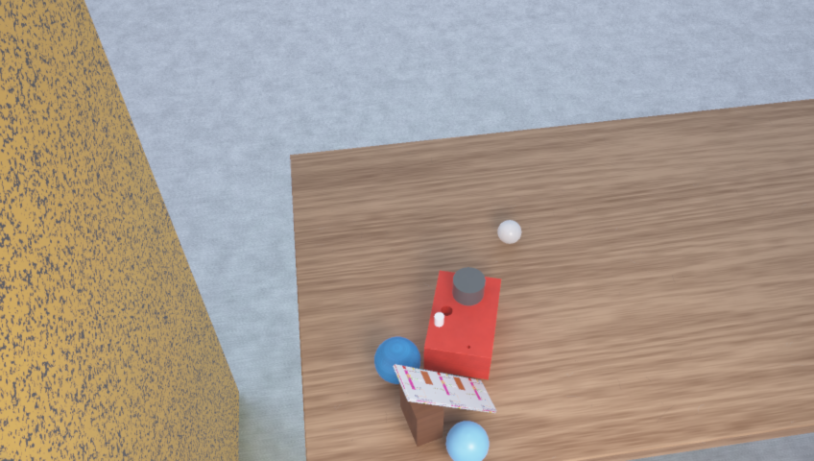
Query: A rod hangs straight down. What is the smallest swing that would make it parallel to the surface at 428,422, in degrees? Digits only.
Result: 0
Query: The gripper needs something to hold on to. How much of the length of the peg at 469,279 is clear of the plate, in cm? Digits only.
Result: 3
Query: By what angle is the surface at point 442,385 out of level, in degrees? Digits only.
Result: 44
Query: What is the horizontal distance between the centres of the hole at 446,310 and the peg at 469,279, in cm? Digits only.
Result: 5
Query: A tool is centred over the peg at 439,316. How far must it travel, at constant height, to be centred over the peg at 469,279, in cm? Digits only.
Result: 7
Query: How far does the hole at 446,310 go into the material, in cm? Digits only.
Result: 2
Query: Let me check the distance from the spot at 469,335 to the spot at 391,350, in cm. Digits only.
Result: 11
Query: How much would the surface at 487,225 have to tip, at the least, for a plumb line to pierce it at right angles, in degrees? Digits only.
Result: 0
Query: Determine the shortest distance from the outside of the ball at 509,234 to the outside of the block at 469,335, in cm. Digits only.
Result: 11
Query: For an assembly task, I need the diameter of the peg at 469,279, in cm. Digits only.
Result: 5
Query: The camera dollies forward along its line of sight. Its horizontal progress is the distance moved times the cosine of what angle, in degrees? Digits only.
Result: 49
